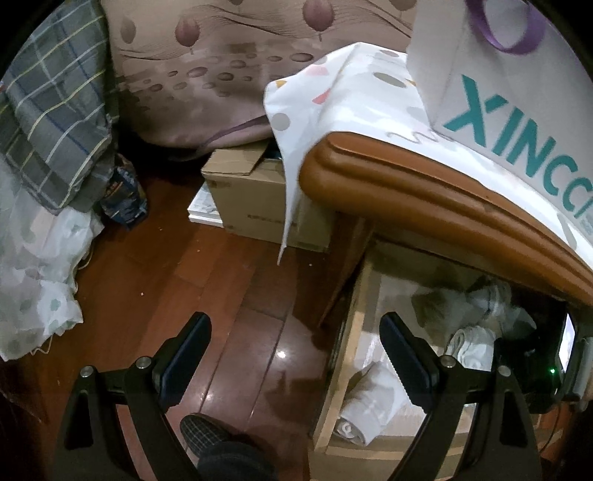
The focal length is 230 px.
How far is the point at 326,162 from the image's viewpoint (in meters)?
0.100

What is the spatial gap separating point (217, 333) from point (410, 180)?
547mm

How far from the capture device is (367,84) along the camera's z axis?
13.4 cm

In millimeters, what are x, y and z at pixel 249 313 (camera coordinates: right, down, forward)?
(-115, 154, 544)

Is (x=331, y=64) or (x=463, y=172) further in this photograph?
(x=331, y=64)

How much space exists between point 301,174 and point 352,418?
212mm

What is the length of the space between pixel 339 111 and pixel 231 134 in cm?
45.6

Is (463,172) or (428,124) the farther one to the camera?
(428,124)

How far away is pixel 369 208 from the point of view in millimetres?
101

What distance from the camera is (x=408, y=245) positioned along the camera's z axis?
0.552ft

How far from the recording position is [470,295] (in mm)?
268

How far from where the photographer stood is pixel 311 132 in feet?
1.063

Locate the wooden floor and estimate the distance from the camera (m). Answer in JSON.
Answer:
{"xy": [222, 259], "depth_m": 0.617}

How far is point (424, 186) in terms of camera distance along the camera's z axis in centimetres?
8.9

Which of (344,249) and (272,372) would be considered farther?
(272,372)

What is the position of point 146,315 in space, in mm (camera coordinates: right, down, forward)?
(-422, 181, 531)

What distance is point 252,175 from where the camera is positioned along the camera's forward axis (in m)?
0.443

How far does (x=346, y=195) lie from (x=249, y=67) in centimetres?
46.2
